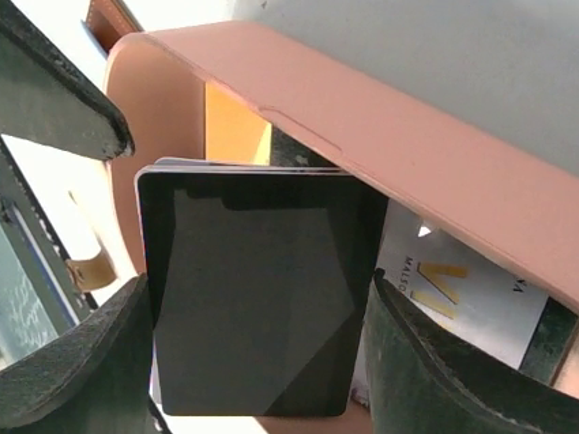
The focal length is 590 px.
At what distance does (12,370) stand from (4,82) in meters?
0.085

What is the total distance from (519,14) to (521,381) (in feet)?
0.251

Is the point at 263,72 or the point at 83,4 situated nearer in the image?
the point at 263,72

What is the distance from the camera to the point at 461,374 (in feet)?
0.284

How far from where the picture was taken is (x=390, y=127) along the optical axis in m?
0.123

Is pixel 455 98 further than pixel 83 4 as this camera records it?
No

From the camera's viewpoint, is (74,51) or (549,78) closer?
(549,78)

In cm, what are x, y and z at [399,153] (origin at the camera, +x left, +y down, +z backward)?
(-2.1, -1.2, -11.5)

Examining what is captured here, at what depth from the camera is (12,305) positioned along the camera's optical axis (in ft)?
2.277

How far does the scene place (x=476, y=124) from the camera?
13.8 cm

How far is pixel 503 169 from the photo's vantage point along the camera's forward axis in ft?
0.371

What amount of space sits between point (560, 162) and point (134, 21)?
0.621 ft

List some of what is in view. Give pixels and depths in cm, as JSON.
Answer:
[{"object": "dark glossy rectangular plastic card", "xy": [249, 306], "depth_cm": 14.4}, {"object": "pink oval plastic tray", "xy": [530, 244], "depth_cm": 9.3}, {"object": "yellow logo", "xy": [455, 283], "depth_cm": 14.1}, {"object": "orange-yellow card", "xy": [237, 124], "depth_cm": 17.9}]

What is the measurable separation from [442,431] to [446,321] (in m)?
0.066

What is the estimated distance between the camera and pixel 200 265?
0.137 meters

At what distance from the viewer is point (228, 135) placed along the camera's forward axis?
0.184m

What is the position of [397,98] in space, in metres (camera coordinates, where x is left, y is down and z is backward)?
(-0.025, -0.027, -0.137)

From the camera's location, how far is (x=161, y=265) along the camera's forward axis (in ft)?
0.447
